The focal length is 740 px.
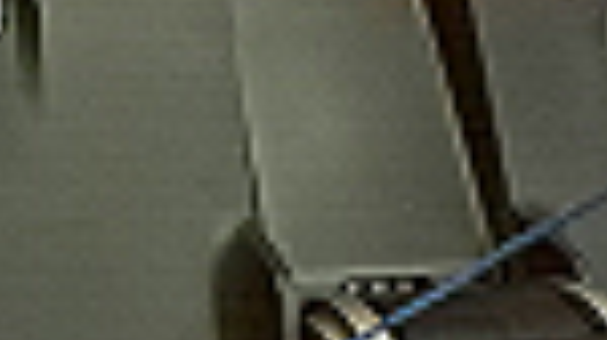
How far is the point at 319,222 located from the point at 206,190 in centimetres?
9.2

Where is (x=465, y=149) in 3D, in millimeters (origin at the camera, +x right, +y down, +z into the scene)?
(120, -14, 575)

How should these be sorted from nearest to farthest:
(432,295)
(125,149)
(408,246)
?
(432,295)
(125,149)
(408,246)

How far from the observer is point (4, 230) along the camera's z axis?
15.68 inches

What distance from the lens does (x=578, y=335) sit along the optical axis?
389 millimetres

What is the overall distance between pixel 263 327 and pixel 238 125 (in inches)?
5.13

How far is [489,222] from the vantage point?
21.84 inches

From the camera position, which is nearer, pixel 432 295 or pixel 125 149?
pixel 432 295

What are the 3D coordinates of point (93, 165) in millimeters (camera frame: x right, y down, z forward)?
(-126, -3, 428)

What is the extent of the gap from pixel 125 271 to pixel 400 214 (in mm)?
211

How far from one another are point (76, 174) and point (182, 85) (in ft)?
0.297

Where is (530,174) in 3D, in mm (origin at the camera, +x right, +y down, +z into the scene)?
(163, 4, 560)

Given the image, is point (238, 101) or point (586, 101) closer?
point (238, 101)

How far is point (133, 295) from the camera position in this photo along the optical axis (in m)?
0.412

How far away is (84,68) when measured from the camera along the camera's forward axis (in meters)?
0.445

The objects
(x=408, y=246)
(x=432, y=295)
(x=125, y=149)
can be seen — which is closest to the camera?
(x=432, y=295)

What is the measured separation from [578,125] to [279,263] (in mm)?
282

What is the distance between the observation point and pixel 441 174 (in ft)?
1.841

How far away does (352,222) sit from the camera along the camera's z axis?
20.25 inches

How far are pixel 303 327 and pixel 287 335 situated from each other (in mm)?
11

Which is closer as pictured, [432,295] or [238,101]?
[432,295]

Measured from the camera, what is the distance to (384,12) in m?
0.605

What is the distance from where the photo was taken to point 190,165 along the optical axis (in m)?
0.451
